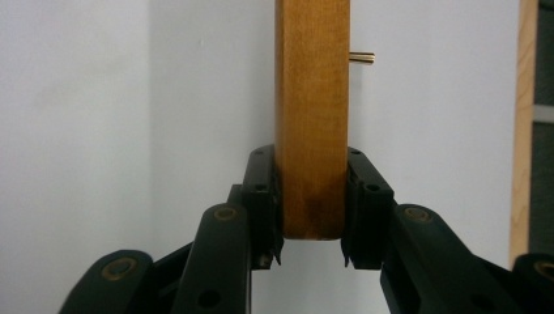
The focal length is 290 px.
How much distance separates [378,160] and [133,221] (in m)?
0.183

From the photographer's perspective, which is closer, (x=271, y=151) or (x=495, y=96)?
(x=271, y=151)

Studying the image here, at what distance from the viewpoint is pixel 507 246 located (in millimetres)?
281

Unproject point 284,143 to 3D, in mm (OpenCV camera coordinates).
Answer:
(2, -4, 86)

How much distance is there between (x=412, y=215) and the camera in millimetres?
72

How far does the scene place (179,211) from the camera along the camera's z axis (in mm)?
184

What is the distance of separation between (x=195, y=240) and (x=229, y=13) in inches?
6.64

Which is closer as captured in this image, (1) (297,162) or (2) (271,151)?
(1) (297,162)

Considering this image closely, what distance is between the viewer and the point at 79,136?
0.165 meters

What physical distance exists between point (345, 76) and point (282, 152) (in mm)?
29

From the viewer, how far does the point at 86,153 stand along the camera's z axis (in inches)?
6.55

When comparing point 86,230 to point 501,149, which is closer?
point 86,230

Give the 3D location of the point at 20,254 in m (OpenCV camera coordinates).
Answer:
(-0.144, 0.055, 0.159)

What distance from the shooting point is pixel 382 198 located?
0.245 ft

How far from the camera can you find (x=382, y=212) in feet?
0.249

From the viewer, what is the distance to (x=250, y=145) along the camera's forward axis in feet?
0.644
